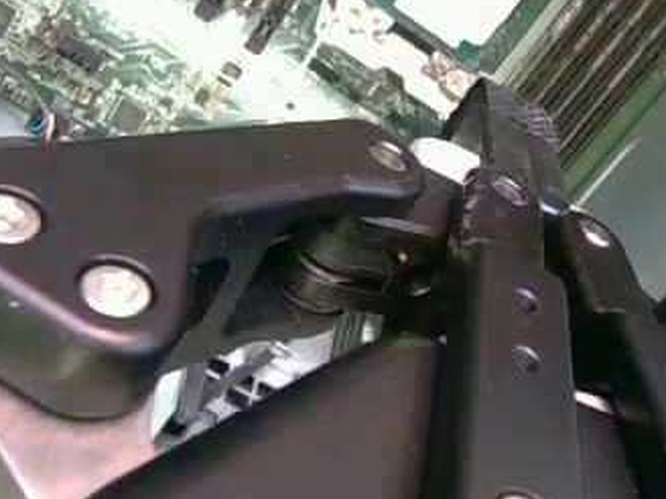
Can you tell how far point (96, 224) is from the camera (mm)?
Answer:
81 mm
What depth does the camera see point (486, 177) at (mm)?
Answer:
127 mm
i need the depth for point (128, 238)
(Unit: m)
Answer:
0.081 m
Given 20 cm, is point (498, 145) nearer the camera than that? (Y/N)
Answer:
Y
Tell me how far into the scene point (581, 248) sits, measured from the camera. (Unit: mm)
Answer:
125 mm
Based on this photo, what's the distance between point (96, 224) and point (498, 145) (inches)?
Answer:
3.4 in
